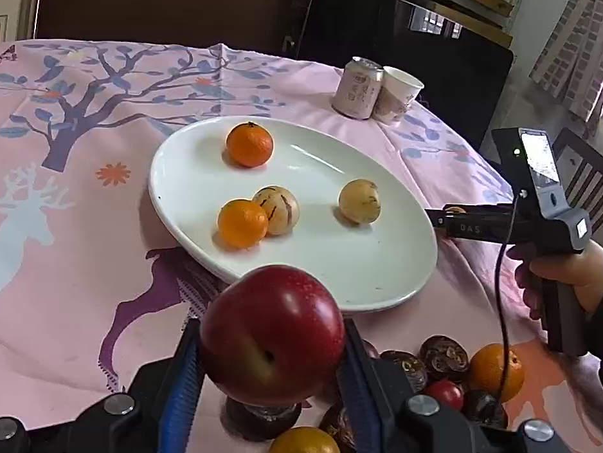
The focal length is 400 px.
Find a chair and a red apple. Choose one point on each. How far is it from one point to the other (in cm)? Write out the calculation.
Chair: pixel (596, 195), depth ≈ 76.0 cm
Red apple: pixel (272, 333), depth ≈ 9.7 cm
Offset across the image ≈ 85.4 cm
Depth offset = 76.0 − 9.7 = 66.3 cm
Straight-line distance = √(offset across the image² + depth offset²) = √(85.4² + 66.3²) = 108.1 cm
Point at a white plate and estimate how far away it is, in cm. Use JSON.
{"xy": [339, 278], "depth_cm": 30.6}
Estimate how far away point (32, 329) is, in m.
0.20
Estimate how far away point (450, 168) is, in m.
0.54
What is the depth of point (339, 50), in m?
1.23
